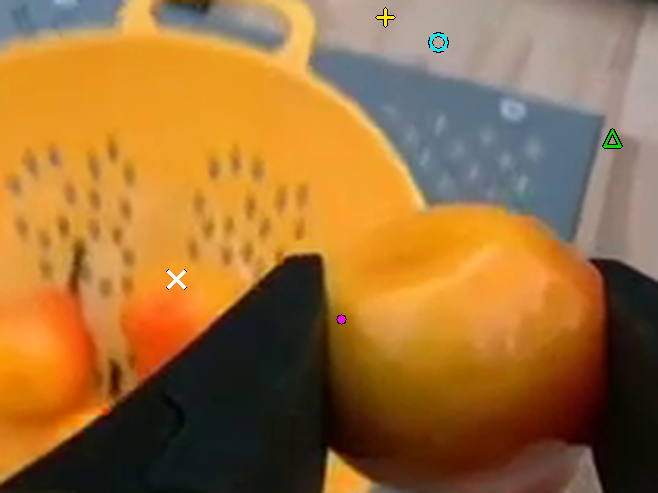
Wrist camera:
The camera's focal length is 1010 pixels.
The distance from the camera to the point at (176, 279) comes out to 254 mm.
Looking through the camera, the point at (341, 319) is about 90 mm away.
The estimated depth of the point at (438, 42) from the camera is 575 mm.
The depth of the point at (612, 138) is 530 mm.
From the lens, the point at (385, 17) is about 586 mm away.
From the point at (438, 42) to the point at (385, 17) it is 36 mm.
